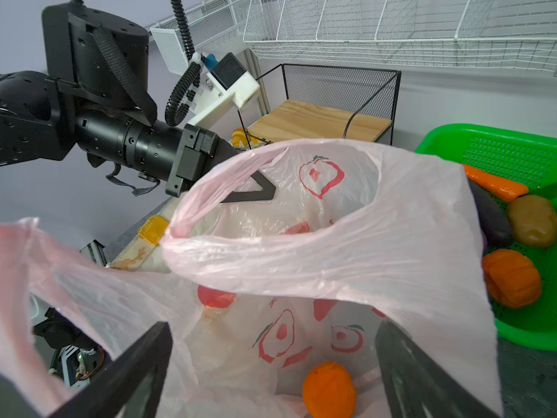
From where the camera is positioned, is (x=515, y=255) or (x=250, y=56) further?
(x=250, y=56)

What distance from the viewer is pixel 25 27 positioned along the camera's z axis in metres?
0.449

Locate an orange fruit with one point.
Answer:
(329, 391)

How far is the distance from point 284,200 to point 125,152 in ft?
0.548

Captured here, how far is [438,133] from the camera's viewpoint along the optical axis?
506 millimetres

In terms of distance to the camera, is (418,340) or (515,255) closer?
(418,340)

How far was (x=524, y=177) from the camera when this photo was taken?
463mm

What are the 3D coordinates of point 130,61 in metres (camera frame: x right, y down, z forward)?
(-0.125, -0.117, 0.190)

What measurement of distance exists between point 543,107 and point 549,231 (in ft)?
0.650

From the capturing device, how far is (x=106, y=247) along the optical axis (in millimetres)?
705

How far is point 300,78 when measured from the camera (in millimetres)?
561

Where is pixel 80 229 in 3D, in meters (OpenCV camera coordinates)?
(-0.567, 0.055, 0.656)

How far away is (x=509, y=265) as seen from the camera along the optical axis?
1.109 ft

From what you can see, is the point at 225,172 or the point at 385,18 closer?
the point at 225,172

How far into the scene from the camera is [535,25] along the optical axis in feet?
1.136

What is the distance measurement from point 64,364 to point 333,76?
785 millimetres

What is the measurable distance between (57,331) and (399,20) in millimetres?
817

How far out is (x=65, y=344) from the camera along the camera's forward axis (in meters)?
0.417
